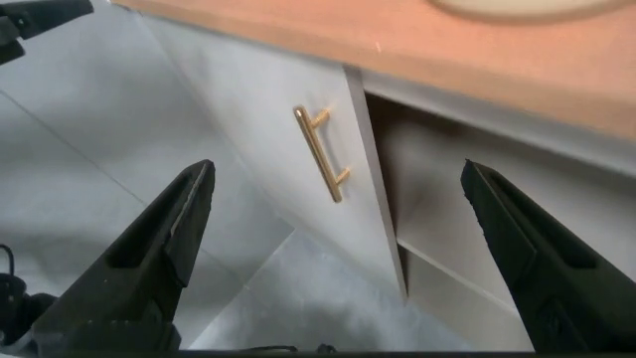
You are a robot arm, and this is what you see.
depth from camera for pixel (360, 316)
I need it in cm. 93.0 cm
Less than 38 cm between the lens and pixel (52, 48)? True or false? false
What's the distance from my viewpoint to pixel (339, 333) (cm)? 92.5 cm
